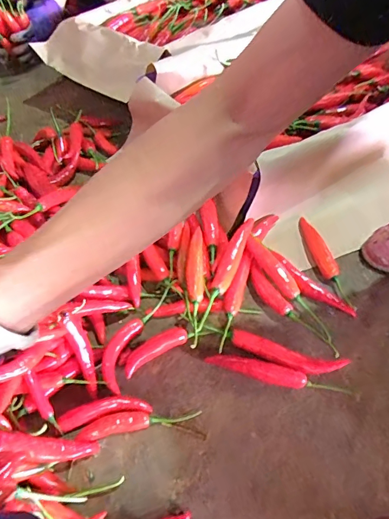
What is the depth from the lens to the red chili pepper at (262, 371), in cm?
48.4
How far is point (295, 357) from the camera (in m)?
0.48
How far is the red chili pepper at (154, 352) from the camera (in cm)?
51.1
